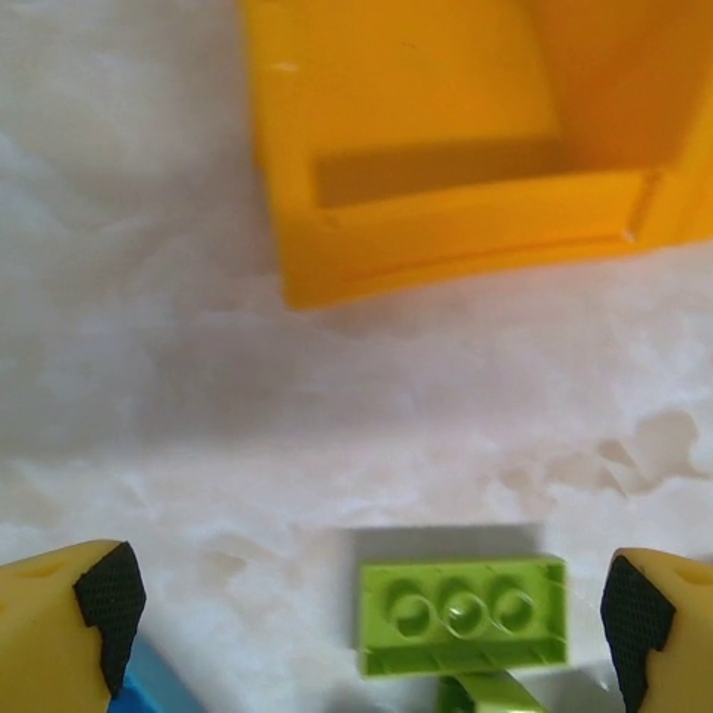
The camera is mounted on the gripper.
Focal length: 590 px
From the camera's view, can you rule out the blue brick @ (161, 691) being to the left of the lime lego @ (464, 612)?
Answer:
no
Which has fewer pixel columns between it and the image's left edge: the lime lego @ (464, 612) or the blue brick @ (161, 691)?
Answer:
the blue brick
